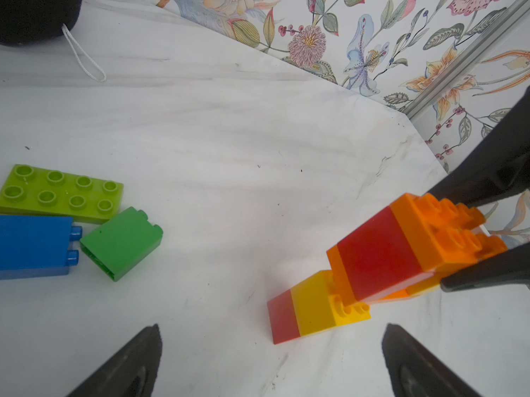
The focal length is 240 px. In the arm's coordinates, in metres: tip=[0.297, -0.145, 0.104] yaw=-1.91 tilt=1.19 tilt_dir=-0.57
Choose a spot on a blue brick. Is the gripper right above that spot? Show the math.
Blue brick: pixel (21, 248)
Where the gripper would land: (206, 365)
Error right in the picture ≈ -0.118 m
Error up in the picture ≈ 0.046 m
Picture right, in the arm's axes = (cos(yaw), sin(yaw)) = (cos(-1.91), sin(-1.91)) = (-0.333, -0.943)
Picture up, in the arm's axes = (-sin(yaw), cos(yaw)) = (0.943, -0.333)
Move = error right × picture right + error up × picture up = -0.118 × (-0.333, -0.943) + 0.046 × (0.943, -0.333) = (0.083, 0.096) m
Goal = tip + move = (0.297, -0.145) + (0.083, 0.096) = (0.380, -0.049) m
Length of the move = √(0.083² + 0.096²) = 0.127 m
Lined up (within 0.02 m)? 0.127 ≥ 0.02, so no
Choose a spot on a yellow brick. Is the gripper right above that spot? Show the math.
Yellow brick: pixel (322, 313)
Where the gripper would land: (206, 365)
Error right in the picture ≈ 0.047 m
Error up in the picture ≈ 0.021 m
Picture right, in the arm's axes = (cos(yaw), sin(yaw)) = (cos(-1.91), sin(-1.91)) = (-0.333, -0.943)
Picture up, in the arm's axes = (-sin(yaw), cos(yaw)) = (0.943, -0.333)
Move = error right × picture right + error up × picture up = 0.047 × (-0.333, -0.943) + 0.021 × (0.943, -0.333) = (0.004, -0.051) m
Goal = tip + move = (0.297, -0.145) + (0.004, -0.051) = (0.301, -0.196) m
Length of the move = √(0.004² + (-0.051)²) = 0.051 m
Lined up (within 0.02 m)? 0.051 ≥ 0.02, so no
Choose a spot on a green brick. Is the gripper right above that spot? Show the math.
Green brick: pixel (38, 191)
Where the gripper would land: (206, 365)
Error right in the picture ≈ -0.131 m
Error up in the picture ≈ 0.085 m
Picture right, in the arm's axes = (cos(yaw), sin(yaw)) = (cos(-1.91), sin(-1.91)) = (-0.333, -0.943)
Picture up, in the arm's axes = (-sin(yaw), cos(yaw)) = (0.943, -0.333)
Move = error right × picture right + error up × picture up = -0.131 × (-0.333, -0.943) + 0.085 × (0.943, -0.333) = (0.124, 0.095) m
Goal = tip + move = (0.297, -0.145) + (0.124, 0.095) = (0.421, -0.050) m
Length of the move = √(0.124² + 0.095²) = 0.156 m
Lined up (within 0.02 m)? 0.156 ≥ 0.02, so no
